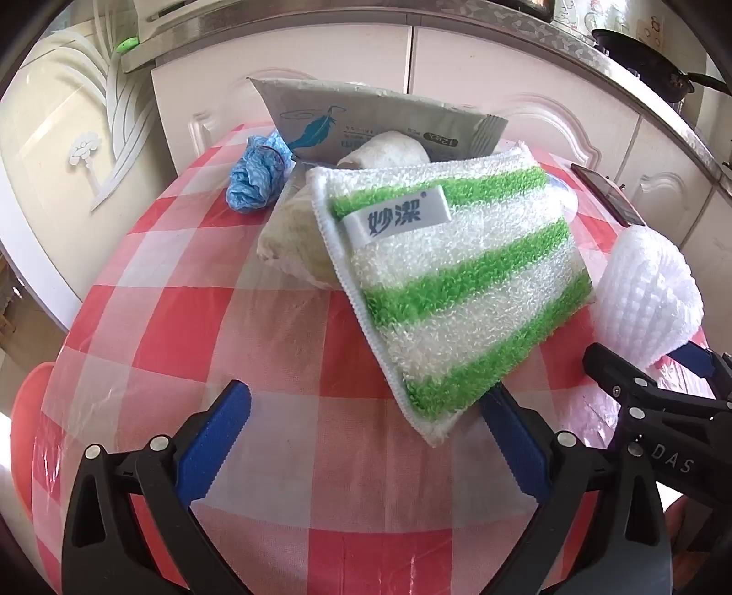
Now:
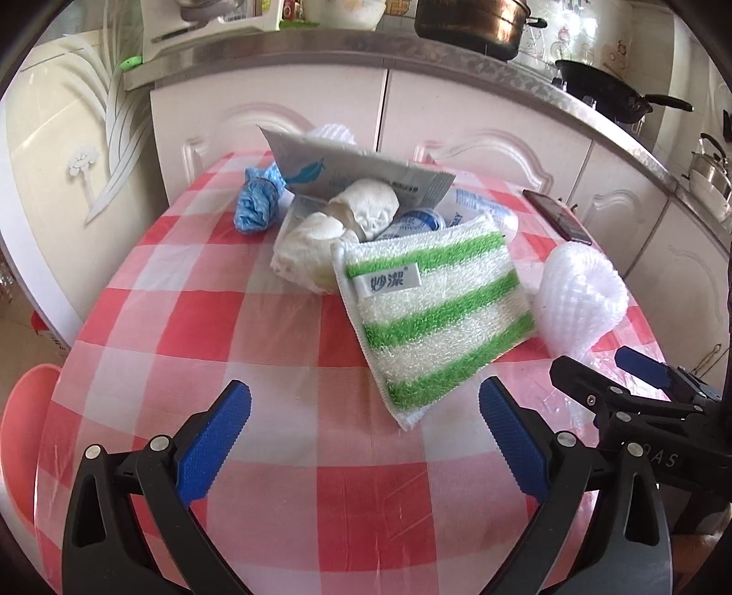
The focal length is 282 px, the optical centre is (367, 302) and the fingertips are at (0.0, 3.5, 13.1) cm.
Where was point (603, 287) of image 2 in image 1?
[678, 287]
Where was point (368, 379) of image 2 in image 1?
[384, 404]
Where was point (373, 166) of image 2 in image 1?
[397, 112]
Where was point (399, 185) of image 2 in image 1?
[432, 137]
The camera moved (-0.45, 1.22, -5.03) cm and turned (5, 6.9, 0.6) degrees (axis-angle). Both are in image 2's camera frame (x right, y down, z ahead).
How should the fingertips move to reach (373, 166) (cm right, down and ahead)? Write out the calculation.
In image 1: (397, 112)
Lens distortion: too large to triangulate
Estimated depth: about 17.9 cm
Right of the camera: about 0.4 cm
Down from the camera: about -9.4 cm
From the fingertips = (right, down, depth) - fingertips = (0.4, -9.4, 17.9) - (0.0, 3.5, 13.1) = (0.4, -12.9, 4.8) cm
Would closing now pinch that exact spot? no
